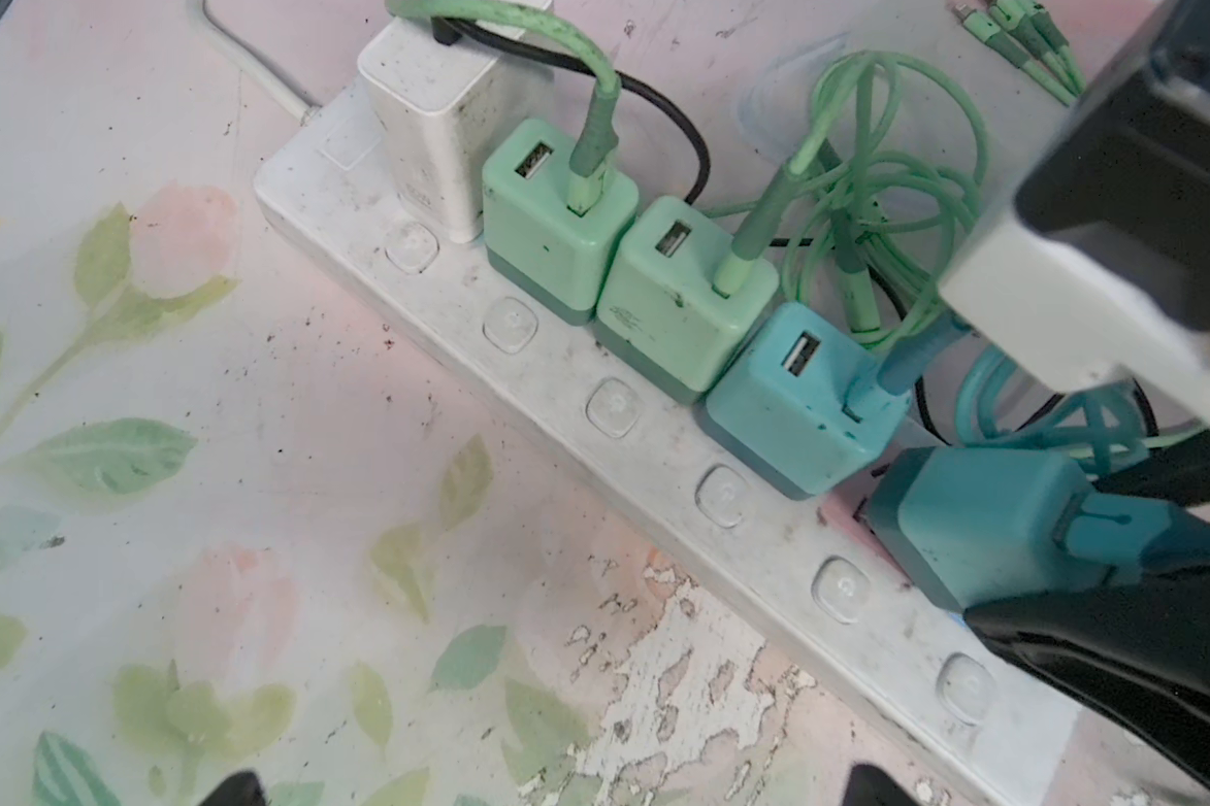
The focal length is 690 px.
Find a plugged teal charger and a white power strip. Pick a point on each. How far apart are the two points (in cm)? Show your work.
Plugged teal charger: at (794, 399), depth ≈ 17.7 cm
White power strip: at (550, 409), depth ≈ 22.0 cm
Gap across the image ≈ 6.2 cm
Depth gap = 22.0 - 17.7 = 4.3 cm
Total distance = √(gap across the image² + depth gap²) = √(6.2² + 4.3²) = 7.5 cm
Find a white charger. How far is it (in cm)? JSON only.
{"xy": [442, 87], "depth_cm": 18.9}
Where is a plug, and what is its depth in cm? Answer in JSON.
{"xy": [978, 519], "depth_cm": 16.1}
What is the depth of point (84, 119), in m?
0.279
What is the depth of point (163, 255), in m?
0.263
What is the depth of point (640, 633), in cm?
23.1
